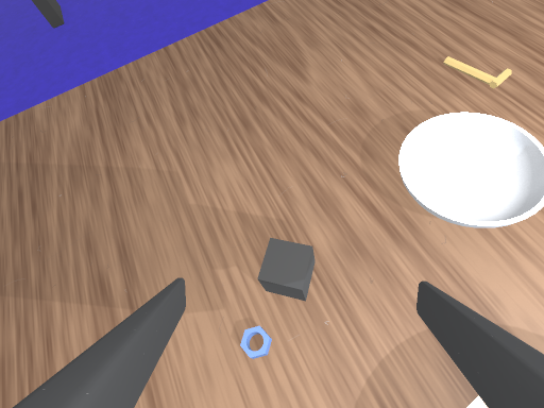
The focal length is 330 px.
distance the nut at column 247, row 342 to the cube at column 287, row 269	0.051 m
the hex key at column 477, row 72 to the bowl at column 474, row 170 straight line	0.100 m
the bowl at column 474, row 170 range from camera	0.231 m
